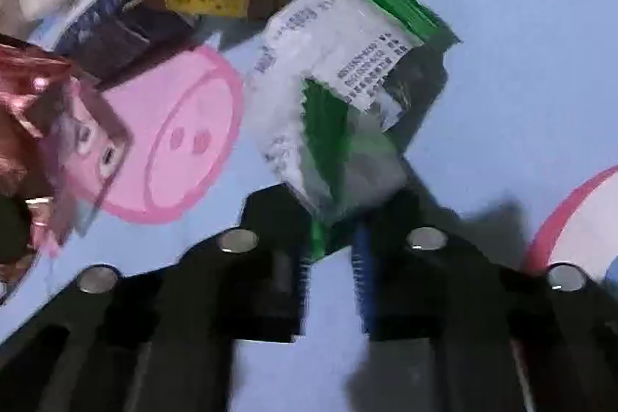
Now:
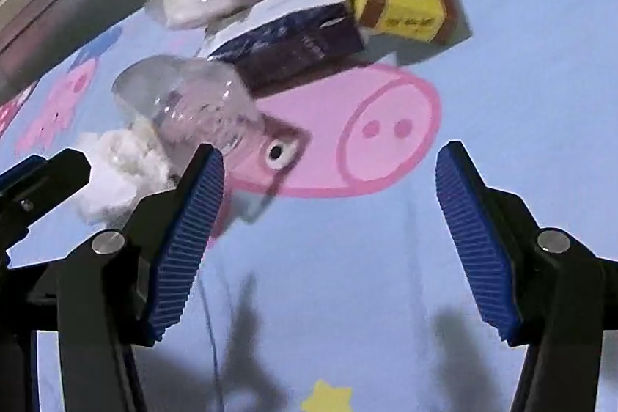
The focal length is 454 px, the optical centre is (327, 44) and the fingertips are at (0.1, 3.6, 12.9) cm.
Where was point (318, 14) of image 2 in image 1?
out of view
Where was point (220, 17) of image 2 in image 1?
[68, 1]
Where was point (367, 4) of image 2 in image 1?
out of view
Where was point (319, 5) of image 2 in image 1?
out of view
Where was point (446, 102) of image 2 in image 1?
[248, 107]
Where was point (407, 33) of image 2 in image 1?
[210, 10]
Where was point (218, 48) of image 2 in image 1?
[58, 39]
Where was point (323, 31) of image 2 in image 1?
[129, 14]
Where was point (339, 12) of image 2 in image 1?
out of view
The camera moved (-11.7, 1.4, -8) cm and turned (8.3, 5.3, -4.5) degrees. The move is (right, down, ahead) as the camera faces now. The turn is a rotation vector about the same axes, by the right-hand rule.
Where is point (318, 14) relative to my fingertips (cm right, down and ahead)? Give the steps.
In image 1: out of view, so can't triangulate
Depth by eye ≈ 28.1 cm
Right of the camera = (x - centre x) * depth / focal length = (318 - 327) * 28.1 / 454 = -0.6 cm
Down from the camera = (y - centre y) * depth / focal length = (14 - 44) * 28.1 / 454 = -1.9 cm
Offset = (right, down, depth) - fingertips = (-0.6, -1.9, 28.1) - (0.1, 3.6, 12.9) = (-0.7, -5.5, 15.2) cm
Would the fingertips close on that exact spot? no
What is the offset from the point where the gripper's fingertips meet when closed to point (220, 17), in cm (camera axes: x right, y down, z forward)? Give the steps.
In image 1: (68, 1)
Lens distortion: too large to triangulate
Depth by eye ≈ 32.8 cm
Right of the camera ≈ -7.9 cm
Down from the camera ≈ -2.0 cm
Offset = (right, down, depth) - fingertips = (-7.9, -2.0, 32.8) - (0.1, 3.6, 12.9) = (-8.0, -5.6, 19.9) cm
Would the fingertips close on that exact spot? no
